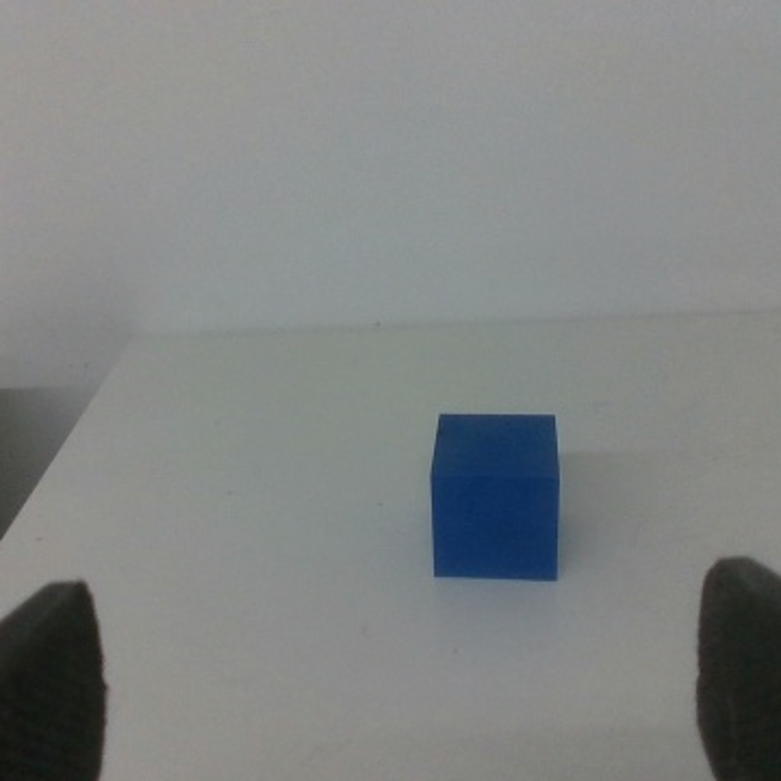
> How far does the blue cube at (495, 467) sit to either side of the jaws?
right by 1.7 in
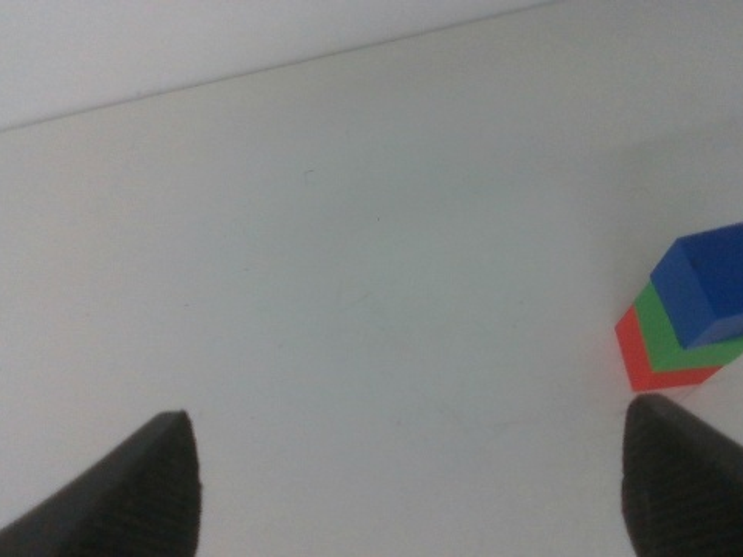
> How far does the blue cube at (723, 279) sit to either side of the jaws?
right by 6.6 in
